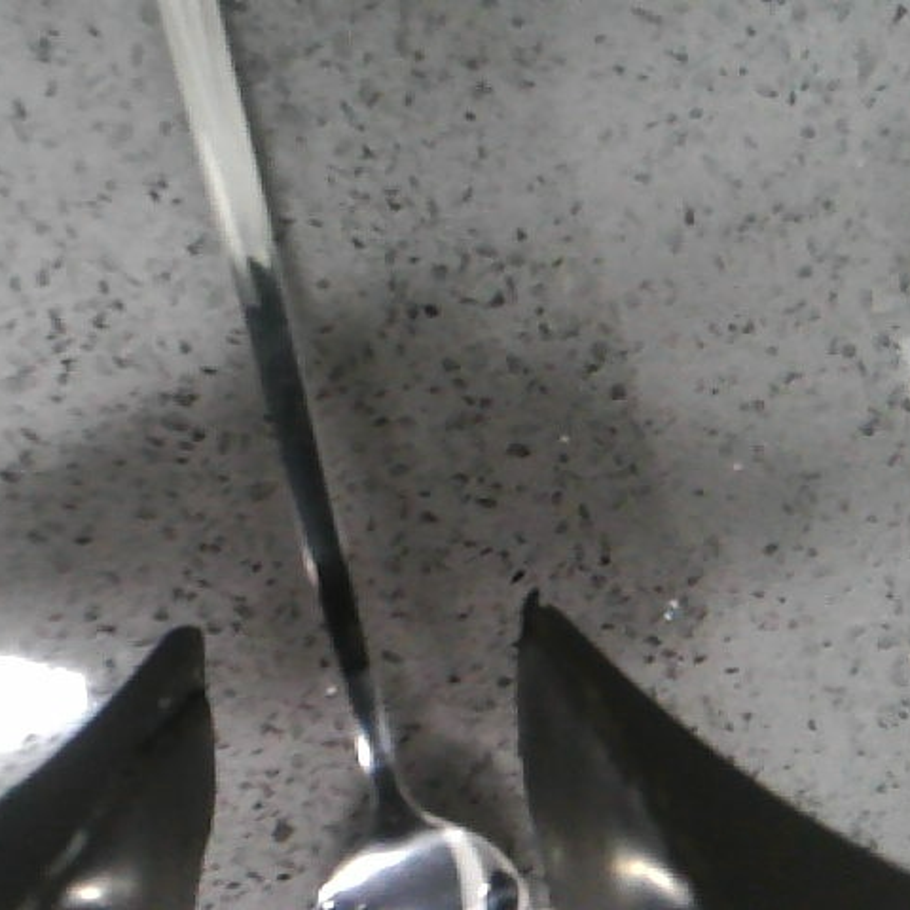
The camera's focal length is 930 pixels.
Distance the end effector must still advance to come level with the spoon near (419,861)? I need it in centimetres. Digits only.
2.3
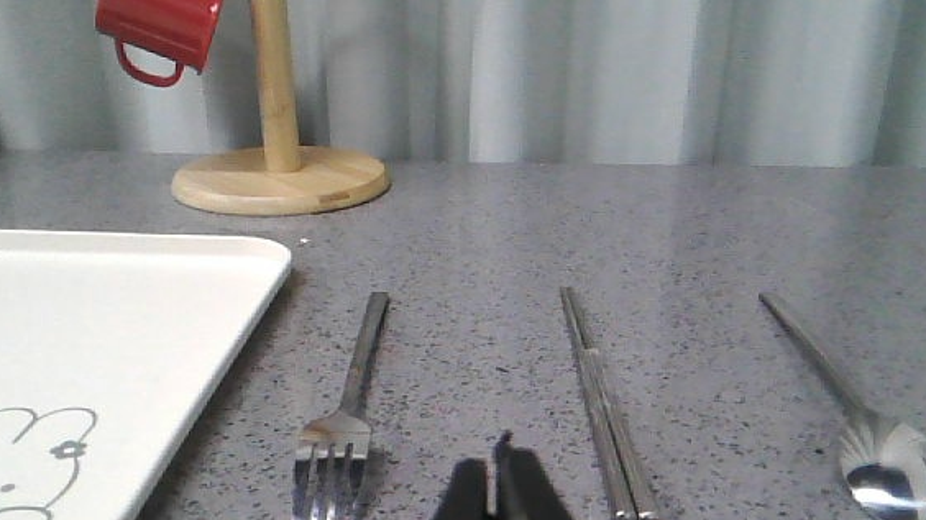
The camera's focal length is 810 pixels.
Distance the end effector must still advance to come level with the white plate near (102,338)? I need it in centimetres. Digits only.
23.1
